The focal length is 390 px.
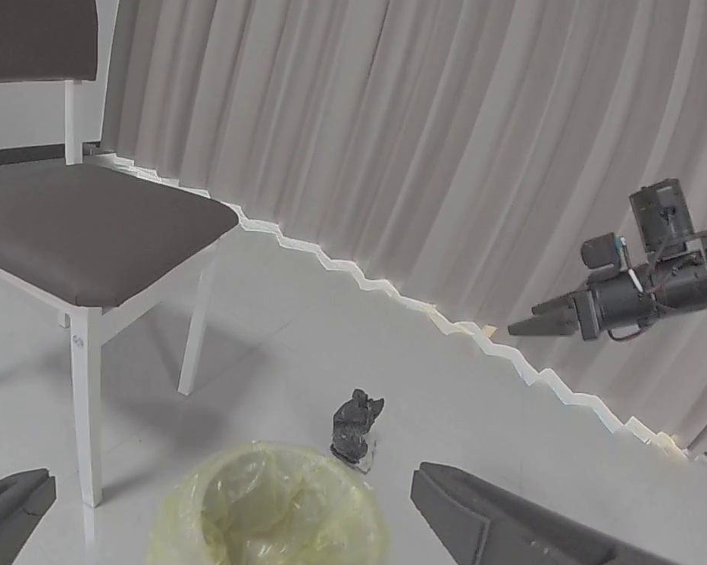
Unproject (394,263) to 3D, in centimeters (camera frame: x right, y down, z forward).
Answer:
(17.2, -7.9, 168.6)

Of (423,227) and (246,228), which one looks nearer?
(423,227)

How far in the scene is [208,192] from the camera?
1.909 metres

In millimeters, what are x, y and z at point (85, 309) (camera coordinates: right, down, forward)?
(-261, 28, 326)

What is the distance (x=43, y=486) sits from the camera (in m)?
0.062

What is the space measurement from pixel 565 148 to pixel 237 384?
53.30 inches

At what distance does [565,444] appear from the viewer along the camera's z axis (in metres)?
1.233

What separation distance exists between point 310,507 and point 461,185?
1275 millimetres

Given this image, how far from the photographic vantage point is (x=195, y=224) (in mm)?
522

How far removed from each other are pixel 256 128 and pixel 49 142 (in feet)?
4.029

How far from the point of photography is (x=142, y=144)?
1924 millimetres

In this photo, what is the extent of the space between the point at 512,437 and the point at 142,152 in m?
2.185

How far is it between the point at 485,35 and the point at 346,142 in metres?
0.691

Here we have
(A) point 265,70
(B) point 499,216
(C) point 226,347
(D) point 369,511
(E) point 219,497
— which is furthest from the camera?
(A) point 265,70

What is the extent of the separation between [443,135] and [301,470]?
135.5 cm

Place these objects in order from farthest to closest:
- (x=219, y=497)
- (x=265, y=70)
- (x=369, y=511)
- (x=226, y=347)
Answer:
(x=265, y=70) > (x=226, y=347) > (x=369, y=511) > (x=219, y=497)

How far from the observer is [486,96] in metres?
1.383

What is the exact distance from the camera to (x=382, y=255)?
1.662 meters

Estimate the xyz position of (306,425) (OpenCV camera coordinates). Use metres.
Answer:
(-0.096, 0.328, 0.879)

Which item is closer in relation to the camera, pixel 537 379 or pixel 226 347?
pixel 226 347

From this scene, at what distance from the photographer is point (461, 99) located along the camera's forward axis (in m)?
1.452

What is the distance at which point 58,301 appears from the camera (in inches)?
12.81

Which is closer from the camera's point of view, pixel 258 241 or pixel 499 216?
pixel 499 216
